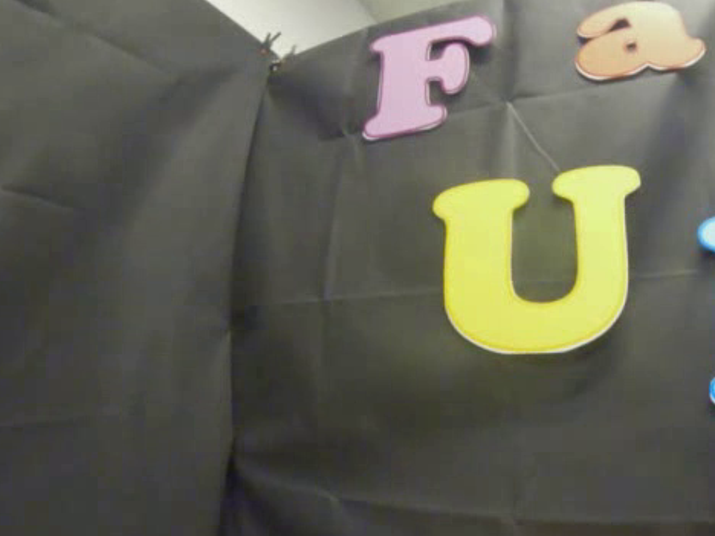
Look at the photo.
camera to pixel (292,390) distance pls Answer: I'd estimate 0.956 m.
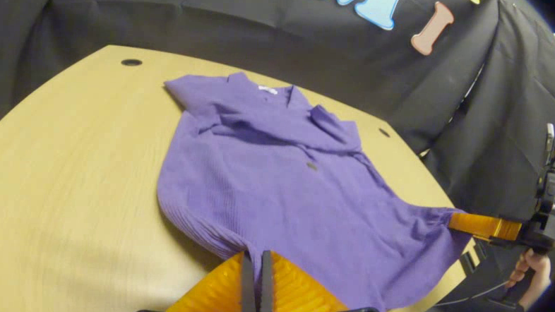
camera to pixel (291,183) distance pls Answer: I'd estimate 0.337 m.
